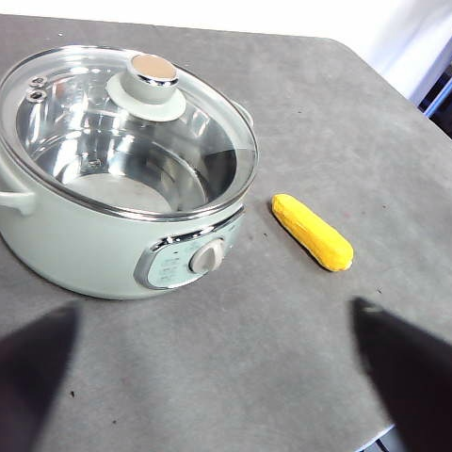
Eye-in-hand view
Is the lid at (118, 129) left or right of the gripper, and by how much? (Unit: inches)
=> left 4.3 in
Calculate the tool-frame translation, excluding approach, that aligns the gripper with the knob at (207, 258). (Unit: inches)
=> left 0.3 in, down 3.5 in
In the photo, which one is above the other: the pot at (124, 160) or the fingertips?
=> the pot at (124, 160)
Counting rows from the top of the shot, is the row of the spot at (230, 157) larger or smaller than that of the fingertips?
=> smaller
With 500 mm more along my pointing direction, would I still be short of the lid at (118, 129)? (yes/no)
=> no
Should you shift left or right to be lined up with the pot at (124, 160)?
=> left
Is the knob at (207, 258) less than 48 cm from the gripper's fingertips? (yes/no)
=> yes
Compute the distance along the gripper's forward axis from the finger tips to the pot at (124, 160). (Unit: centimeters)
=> 39.5 cm
